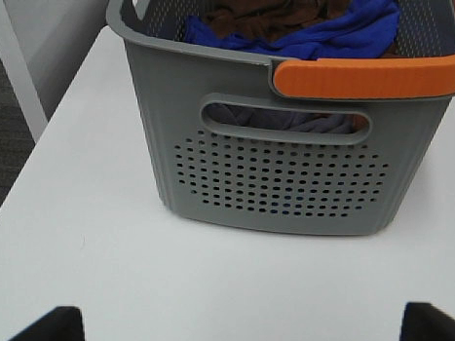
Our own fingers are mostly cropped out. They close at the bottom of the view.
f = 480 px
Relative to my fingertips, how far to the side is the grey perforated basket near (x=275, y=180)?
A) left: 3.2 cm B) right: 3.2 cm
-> B
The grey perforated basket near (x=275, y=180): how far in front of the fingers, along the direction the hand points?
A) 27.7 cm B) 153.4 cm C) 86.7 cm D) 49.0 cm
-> A
